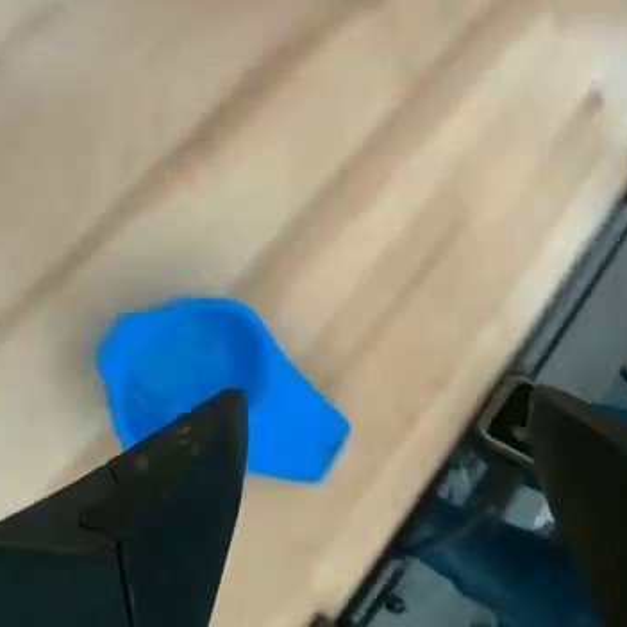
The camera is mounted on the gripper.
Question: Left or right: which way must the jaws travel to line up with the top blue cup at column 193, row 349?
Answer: left

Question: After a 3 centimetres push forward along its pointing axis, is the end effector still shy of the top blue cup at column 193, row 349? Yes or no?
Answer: Yes.

